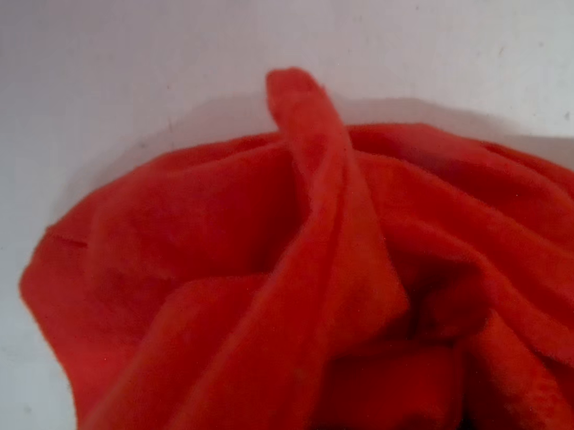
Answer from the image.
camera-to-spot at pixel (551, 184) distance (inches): 3
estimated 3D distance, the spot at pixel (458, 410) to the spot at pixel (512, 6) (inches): 4
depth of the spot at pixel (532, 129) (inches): 3
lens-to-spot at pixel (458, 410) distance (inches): 3
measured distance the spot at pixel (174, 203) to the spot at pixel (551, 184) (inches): 4
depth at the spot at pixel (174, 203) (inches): 4
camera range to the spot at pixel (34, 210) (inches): 5
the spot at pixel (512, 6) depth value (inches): 3
